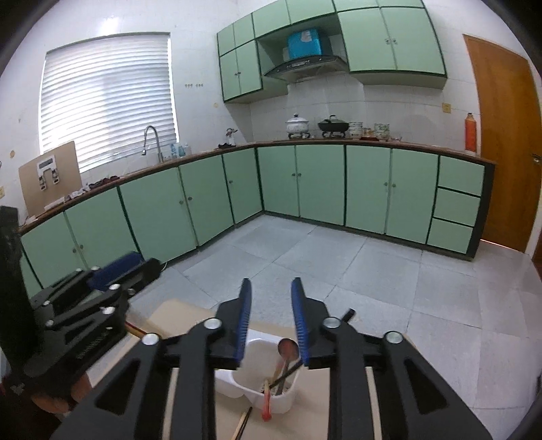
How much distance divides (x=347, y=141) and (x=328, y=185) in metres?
0.415

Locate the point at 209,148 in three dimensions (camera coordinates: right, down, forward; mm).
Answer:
(-686, -912, 2134)

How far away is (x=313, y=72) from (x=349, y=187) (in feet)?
3.993

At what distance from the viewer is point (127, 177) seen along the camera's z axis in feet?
3.672

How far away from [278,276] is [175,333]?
0.974 m

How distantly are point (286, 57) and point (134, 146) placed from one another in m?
1.898

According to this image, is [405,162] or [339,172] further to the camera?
[339,172]

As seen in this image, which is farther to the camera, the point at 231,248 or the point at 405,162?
the point at 231,248

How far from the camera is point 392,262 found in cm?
126.1

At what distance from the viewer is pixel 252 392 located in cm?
16.4

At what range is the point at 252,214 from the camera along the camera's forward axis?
215.1cm

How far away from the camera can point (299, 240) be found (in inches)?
67.02

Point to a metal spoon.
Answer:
(288, 349)

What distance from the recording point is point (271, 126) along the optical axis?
2360mm

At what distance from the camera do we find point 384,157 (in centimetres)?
125.6

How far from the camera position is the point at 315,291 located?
1146mm

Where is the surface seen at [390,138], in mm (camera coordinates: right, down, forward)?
(1002, -775, 1422)

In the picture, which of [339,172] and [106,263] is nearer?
[106,263]
